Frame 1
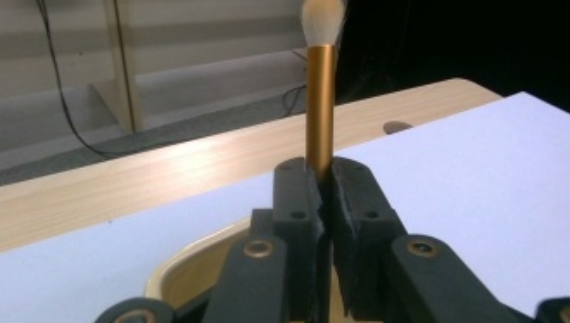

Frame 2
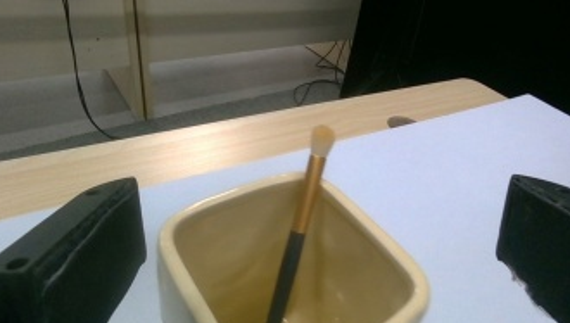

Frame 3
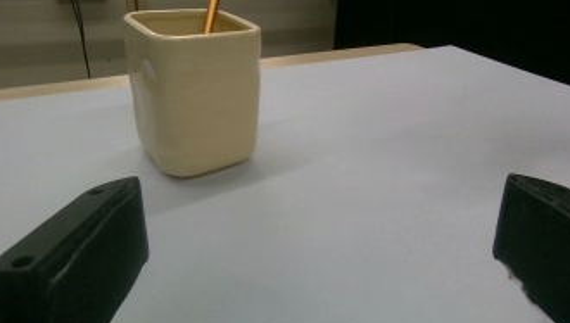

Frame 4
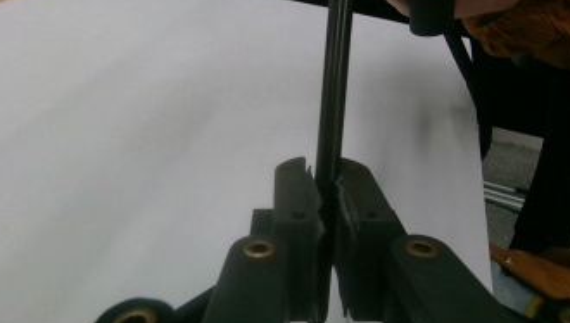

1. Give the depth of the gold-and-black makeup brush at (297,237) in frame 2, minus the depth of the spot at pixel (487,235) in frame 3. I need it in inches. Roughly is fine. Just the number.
-4
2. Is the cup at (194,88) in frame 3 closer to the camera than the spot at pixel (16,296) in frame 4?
Nope.
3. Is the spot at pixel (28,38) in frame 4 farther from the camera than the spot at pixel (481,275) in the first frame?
Yep.
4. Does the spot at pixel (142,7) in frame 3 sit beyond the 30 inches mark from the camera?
Yep.
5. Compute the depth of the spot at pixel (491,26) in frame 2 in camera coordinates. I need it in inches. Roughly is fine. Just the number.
45
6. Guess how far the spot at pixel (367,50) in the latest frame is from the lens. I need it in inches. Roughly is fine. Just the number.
16
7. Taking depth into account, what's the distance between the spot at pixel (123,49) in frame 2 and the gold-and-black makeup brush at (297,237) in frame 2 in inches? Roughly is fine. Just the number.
52
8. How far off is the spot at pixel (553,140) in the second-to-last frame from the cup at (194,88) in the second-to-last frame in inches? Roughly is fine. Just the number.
15
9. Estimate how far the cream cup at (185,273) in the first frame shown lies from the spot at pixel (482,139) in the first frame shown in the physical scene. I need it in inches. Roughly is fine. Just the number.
17
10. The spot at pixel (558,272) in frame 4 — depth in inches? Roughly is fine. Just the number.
11
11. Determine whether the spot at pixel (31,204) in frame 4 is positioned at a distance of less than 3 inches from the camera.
Nope.
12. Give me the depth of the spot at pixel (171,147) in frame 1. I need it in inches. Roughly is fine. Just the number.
15
